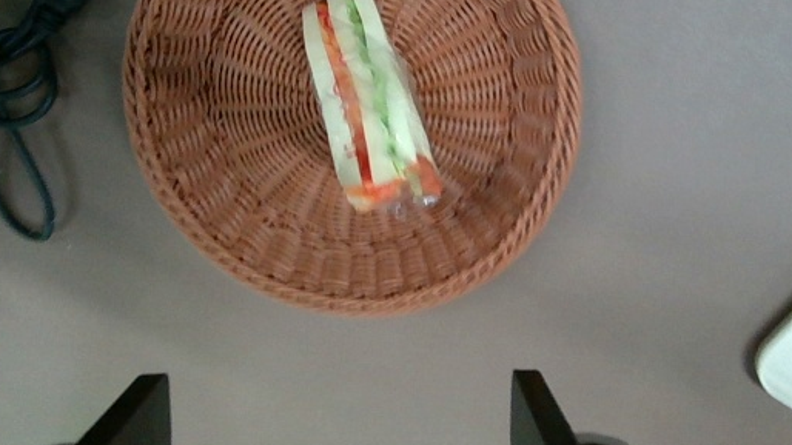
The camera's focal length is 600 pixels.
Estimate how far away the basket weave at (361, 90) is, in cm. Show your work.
True size ≈ 29.2 cm
Edges: (125, 90), (580, 90)
Size in pixels = 580 - 125 = 455 px
Distance = focal length * true size / size in pixels = 600 * 29.2 / 455 = 38.5 cm
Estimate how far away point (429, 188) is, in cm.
35.2
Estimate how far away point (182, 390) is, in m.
0.503
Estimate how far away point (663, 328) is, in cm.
47.1
